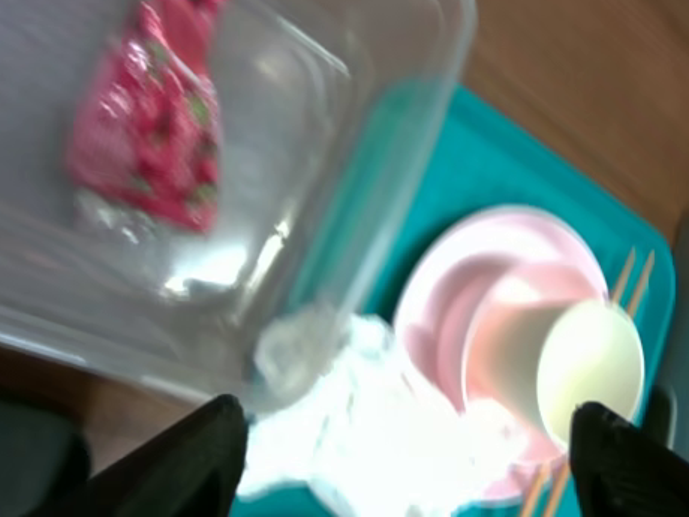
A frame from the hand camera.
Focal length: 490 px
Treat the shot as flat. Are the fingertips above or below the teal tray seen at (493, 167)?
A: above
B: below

B

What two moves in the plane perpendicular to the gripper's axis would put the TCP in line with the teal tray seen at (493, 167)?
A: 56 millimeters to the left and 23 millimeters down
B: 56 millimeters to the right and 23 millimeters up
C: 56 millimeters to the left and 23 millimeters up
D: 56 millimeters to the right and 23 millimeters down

D

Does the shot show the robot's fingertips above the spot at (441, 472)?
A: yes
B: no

A

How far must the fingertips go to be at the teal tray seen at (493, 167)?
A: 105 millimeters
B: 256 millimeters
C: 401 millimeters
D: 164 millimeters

B

